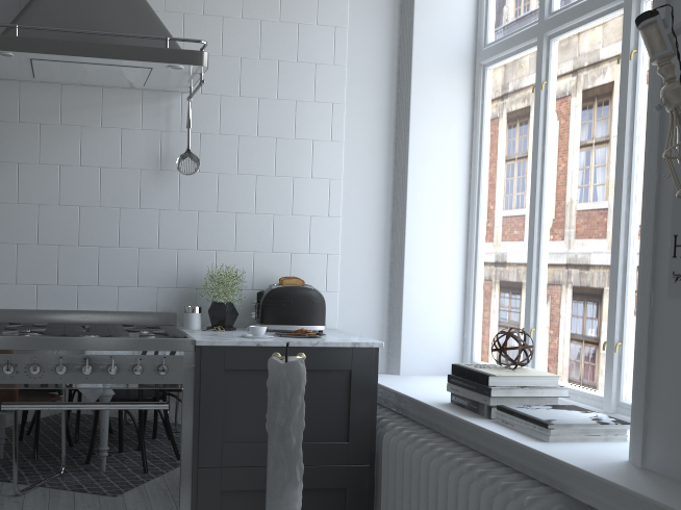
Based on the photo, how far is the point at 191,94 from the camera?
3.78 meters

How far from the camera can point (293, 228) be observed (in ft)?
13.4

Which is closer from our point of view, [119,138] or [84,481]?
[84,481]

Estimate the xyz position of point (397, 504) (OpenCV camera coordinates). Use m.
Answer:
(0.21, 0.92, 3.38)

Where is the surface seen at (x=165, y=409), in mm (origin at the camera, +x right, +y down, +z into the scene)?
(-641, 565, 3316)

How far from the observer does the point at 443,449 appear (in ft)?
10.2

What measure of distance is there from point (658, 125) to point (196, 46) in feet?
7.11

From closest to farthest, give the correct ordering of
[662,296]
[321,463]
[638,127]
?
[662,296]
[638,127]
[321,463]

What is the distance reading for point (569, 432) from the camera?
8.92 feet

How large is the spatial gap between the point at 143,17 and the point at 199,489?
5.85 feet

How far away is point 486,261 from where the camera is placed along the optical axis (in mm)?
4127

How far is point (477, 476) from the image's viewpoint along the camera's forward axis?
2790 millimetres

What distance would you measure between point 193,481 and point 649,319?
1756 mm

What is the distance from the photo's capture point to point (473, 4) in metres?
4.23

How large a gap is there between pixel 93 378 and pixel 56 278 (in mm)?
709

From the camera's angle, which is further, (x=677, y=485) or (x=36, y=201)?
(x=36, y=201)

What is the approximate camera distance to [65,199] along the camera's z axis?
3.80m

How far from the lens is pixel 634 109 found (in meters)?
3.10

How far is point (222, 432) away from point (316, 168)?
1319 millimetres

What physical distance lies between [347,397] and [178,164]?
1206mm

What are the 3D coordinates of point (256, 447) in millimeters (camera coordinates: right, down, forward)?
(-313, 719, 3411)

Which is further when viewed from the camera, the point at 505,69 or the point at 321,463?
the point at 505,69

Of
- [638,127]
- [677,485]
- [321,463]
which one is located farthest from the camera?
[321,463]
